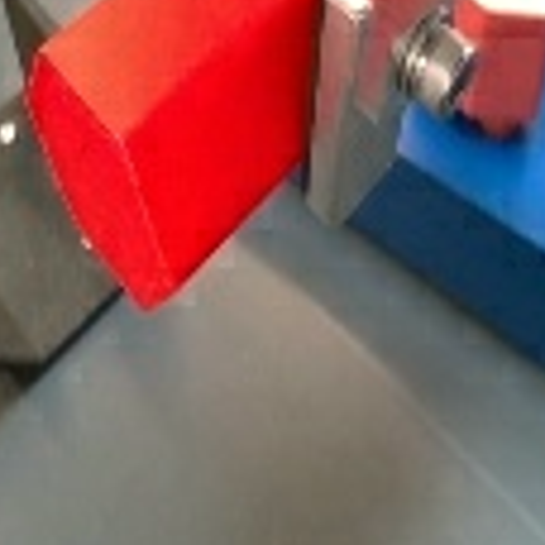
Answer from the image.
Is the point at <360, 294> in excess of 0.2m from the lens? yes
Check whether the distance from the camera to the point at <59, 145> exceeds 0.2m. no
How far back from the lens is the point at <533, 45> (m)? approximately 0.278m
